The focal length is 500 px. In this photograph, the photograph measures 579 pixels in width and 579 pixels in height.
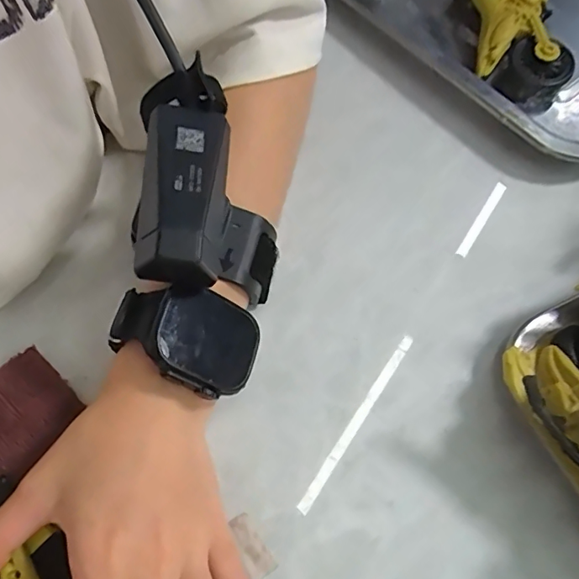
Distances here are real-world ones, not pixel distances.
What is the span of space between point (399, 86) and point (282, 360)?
196 mm

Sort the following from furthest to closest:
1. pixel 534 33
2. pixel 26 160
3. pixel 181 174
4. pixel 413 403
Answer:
pixel 534 33, pixel 413 403, pixel 26 160, pixel 181 174

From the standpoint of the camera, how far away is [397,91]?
0.34m

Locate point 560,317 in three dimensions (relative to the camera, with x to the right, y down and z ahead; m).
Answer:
(0.137, 0.016, 0.264)

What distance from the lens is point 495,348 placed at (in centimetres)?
26.6

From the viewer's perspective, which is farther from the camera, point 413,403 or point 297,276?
point 297,276

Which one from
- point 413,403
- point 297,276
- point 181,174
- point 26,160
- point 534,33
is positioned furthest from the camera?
point 534,33

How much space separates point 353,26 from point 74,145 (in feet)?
0.69

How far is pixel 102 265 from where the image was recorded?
0.28 meters

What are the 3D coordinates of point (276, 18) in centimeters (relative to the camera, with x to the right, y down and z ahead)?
(-0.7, -12.8, 26.0)

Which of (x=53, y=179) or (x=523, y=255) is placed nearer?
(x=53, y=179)

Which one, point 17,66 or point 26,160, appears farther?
point 26,160

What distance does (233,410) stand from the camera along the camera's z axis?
0.25 m

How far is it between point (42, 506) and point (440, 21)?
381mm

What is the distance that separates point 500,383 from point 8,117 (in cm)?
25.9

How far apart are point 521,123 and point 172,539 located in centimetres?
29.5

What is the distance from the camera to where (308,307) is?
27.8 centimetres

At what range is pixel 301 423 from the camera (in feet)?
0.83

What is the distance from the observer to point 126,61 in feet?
0.94

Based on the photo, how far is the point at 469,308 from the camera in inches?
11.10

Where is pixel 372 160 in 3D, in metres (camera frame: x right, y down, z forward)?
(0.049, -0.076, 0.320)

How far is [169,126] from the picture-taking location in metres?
0.20

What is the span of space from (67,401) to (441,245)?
0.22 metres
